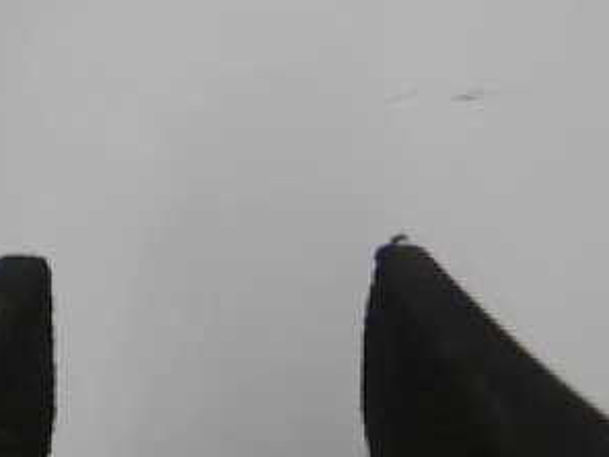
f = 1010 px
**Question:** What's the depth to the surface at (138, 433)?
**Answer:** 304 mm

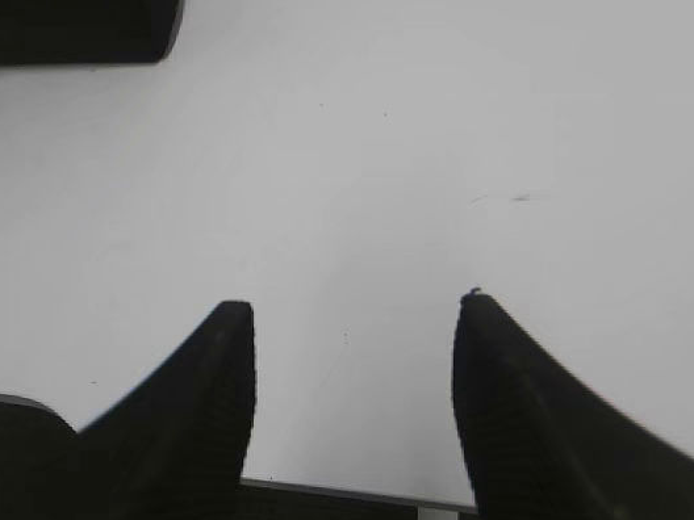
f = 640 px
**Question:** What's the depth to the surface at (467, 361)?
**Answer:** 110 mm

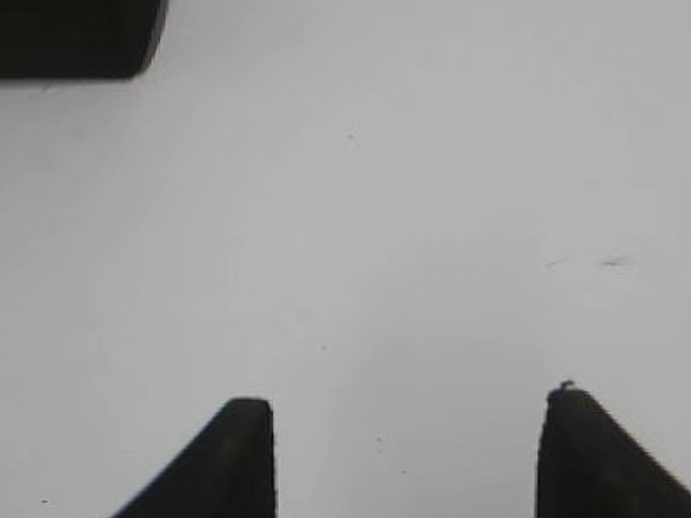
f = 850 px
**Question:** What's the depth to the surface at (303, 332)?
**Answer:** 346 mm

